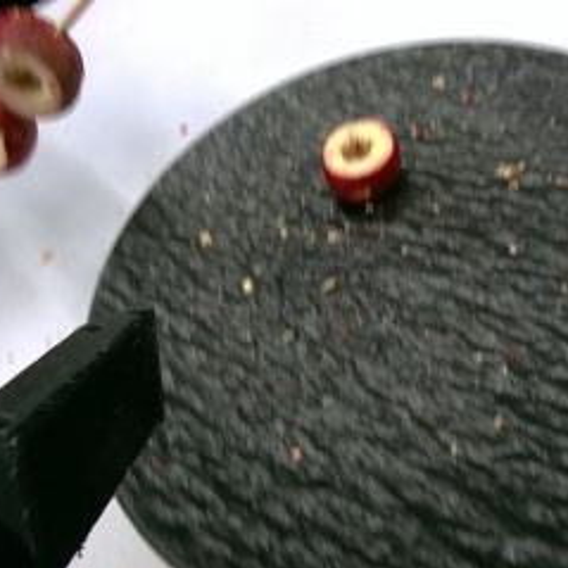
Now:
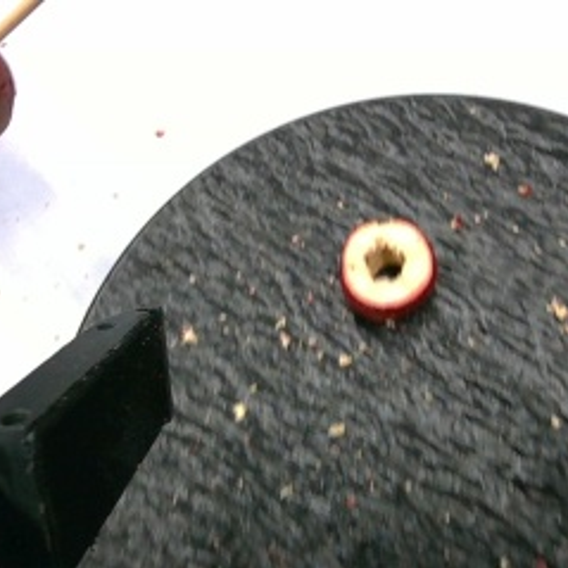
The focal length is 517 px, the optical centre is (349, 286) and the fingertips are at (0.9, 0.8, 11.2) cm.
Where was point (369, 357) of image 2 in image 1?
[352, 234]
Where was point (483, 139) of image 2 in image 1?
[430, 70]
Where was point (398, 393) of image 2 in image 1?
[378, 255]
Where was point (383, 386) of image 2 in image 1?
[366, 252]
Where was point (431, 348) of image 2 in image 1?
[403, 219]
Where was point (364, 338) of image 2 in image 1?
[348, 219]
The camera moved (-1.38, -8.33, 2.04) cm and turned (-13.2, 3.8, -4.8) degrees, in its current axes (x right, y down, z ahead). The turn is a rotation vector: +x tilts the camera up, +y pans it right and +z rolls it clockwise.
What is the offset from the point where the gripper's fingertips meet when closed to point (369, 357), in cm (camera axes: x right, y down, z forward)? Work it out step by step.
In image 1: (352, 234)
Lens distortion: small
With the camera's turn undone = (352, 234) rotated by (13.2, -3.8, 4.8) degrees = (327, 107)
Shift in y = 107 - 357 = -250 px
Pixels from centre = 107 - 286 = -179 px
Depth = (focal length × move down - pixels from centre × move ahead) / shift = (517 × (-8.33) - (-179) × 2.04) / (-250) = (-4306.61 - (-365.16)) / (-250) = -3941.45 / (-250) = 15.8 cm
Right of the camera = (x - centre x) × depth / focal length = (369 - 349) × 15.8 / 517 = 0.6 cm
Down from the camera = (y - centre y) × depth / focal length = (357 - 286) × 15.8 / 517 = 2.2 cm
Offset = (right, down, depth) - fingertips = (0.6, 2.2, 15.8) - (0.9, 0.8, 11.2) = (-0.3, 1.4, 4.6) cm
Between the fingers? no
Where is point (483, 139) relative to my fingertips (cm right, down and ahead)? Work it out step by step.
In image 1: (430, 70)
Lens distortion: small
With the camera's turn undone = (430, 70) rotated by (13.2, -3.8, 4.8) degrees = (429, -77)
Shift in y = -77 - 139 = -216 px
Pixels from centre = -77 - 286 = -363 px
Depth = (focal length × move down - pixels from centre × move ahead) / shift = (517 × (-8.33) - (-363) × 2.04) / (-216) = (-4306.61 - (-740.52)) / (-216) = -3566.09 / (-216) = 16.5 cm
Right of the camera = (x - centre x) × depth / focal length = (483 - 349) × 16.5 / 517 = 4.3 cm
Down from the camera = (y - centre y) × depth / focal length = (139 - 286) × 16.5 / 517 = -4.7 cm
Offset = (right, down, depth) - fingertips = (4.3, -4.7, 16.5) - (0.9, 0.8, 11.2) = (3.4, -5.5, 5.3) cm
Between the fingers? no
